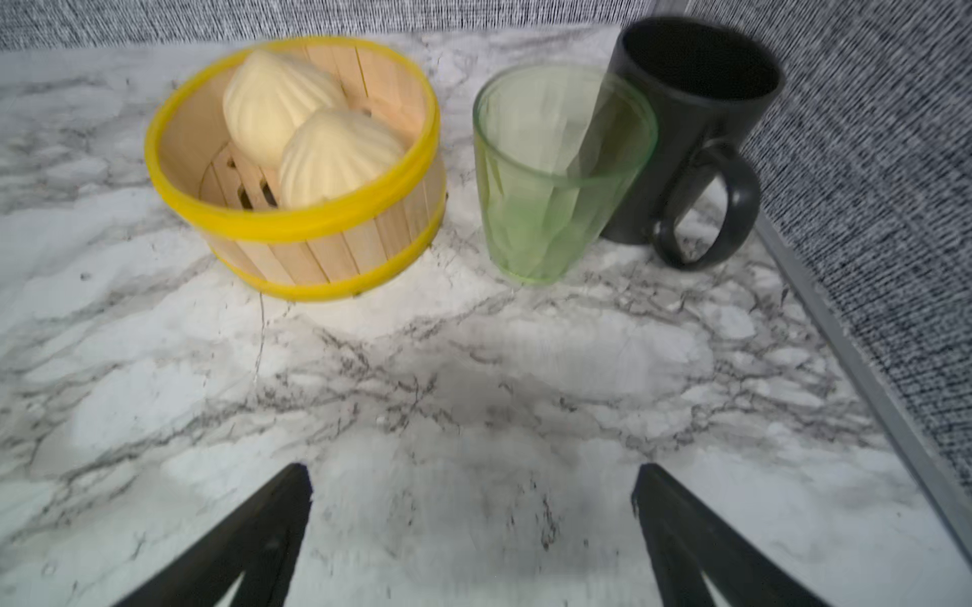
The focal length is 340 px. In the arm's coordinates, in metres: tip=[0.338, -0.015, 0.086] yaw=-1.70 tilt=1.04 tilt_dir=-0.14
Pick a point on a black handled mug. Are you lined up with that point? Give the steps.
Black handled mug: pixel (700, 131)
Spot straight below the gripper: (473, 506)
Error right in the image ~ 0.110 m
Error up in the image ~ 0.146 m
Image right, in the arm's axes = (cos(yaw), sin(yaw)) = (cos(-1.70), sin(-1.70)) = (-0.129, -0.992)
Image up, in the arm's axes = (-sin(yaw), cos(yaw)) = (0.992, -0.129)
Move = error right * image right + error up * image up = 0.110 * (-0.129, -0.992) + 0.146 * (0.992, -0.129) = (0.131, -0.128) m
New position = tip + move = (0.338, -0.015) + (0.131, -0.128) = (0.469, -0.143) m
Length of the move = sqrt(0.131**2 + (-0.128)**2) = 0.183 m
Lined up (within 0.02 m)? 0.183 >= 0.02, so no
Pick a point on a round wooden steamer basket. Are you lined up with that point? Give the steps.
Round wooden steamer basket: pixel (325, 252)
Spot straight below the gripper: (473, 506)
Error right in the image ~ -0.080 m
Error up in the image ~ 0.107 m
Image right, in the arm's axes = (cos(yaw), sin(yaw)) = (cos(-1.70), sin(-1.70)) = (-0.129, -0.992)
Image up, in the arm's axes = (-sin(yaw), cos(yaw)) = (0.992, -0.129)
Move = error right * image right + error up * image up = -0.080 * (-0.129, -0.992) + 0.107 * (0.992, -0.129) = (0.116, 0.066) m
New position = tip + move = (0.338, -0.015) + (0.116, 0.066) = (0.454, 0.051) m
Length of the move = sqrt(0.116**2 + 0.066**2) = 0.133 m
Lined up (within 0.02 m)? 0.133 >= 0.02, so no
